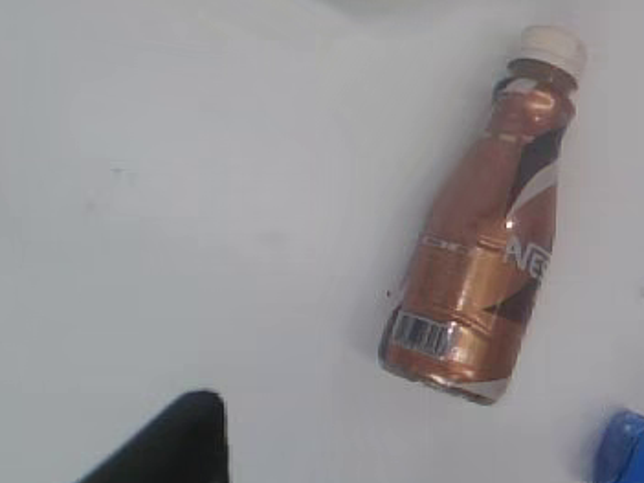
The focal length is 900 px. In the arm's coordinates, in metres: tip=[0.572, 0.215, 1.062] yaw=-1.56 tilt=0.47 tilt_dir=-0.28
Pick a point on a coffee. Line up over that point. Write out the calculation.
Coffee: at (481, 256)
Spot straight below the gripper: (350, 336)
Error right in the picture ≈ 0.050 m
Error up in the picture ≈ 0.035 m
Picture right, in the arm's axes = (cos(yaw), sin(yaw)) = (cos(-1.56), sin(-1.56)) = (0.011, -1.000)
Picture up, in the arm's axes = (-sin(yaw), cos(yaw)) = (1.000, 0.011)
Move = error right × picture right + error up × picture up = 0.050 × (0.011, -1.000) + 0.035 × (1.000, 0.011) = (0.036, -0.050) m
New position = tip + move = (0.572, 0.215) + (0.036, -0.050) = (0.608, 0.165) m
Distance to move = √(0.036² + (-0.050)²) = 0.062 m
Lined up before moving (within 0.02 m)? 0.062 ≥ 0.02, so no
